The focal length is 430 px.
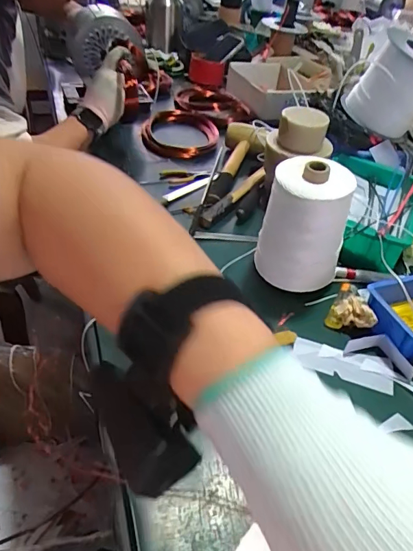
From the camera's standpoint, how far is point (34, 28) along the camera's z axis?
4.500 ft

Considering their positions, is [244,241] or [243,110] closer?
[244,241]

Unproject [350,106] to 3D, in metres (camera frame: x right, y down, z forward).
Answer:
(0.287, -0.336, 0.854)

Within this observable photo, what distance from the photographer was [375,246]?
65.3 cm

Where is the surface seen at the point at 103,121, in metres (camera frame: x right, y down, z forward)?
(-0.200, -0.301, 0.842)

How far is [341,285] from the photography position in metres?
0.622

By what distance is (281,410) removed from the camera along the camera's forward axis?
0.511ft

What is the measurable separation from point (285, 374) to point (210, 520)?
277 millimetres

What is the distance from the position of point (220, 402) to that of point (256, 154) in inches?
31.68

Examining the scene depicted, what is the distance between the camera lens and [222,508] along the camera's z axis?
1.266 feet

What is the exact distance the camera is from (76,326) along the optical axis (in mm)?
1500

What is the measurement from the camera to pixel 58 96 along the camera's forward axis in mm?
1100

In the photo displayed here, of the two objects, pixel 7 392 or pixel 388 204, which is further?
pixel 7 392

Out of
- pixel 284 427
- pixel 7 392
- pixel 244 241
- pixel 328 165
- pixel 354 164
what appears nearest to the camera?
pixel 284 427

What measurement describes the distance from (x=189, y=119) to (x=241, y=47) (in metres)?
0.297

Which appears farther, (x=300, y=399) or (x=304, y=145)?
(x=304, y=145)

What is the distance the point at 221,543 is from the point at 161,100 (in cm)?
97.9

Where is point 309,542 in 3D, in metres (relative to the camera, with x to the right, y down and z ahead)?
(0.033, 0.084, 0.136)

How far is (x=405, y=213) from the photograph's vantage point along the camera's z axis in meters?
0.710

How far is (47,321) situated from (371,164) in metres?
1.178

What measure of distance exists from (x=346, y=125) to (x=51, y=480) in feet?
3.214

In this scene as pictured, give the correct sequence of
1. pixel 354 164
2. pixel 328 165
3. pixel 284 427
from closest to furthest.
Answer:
pixel 284 427 → pixel 328 165 → pixel 354 164

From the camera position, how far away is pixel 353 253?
0.656m
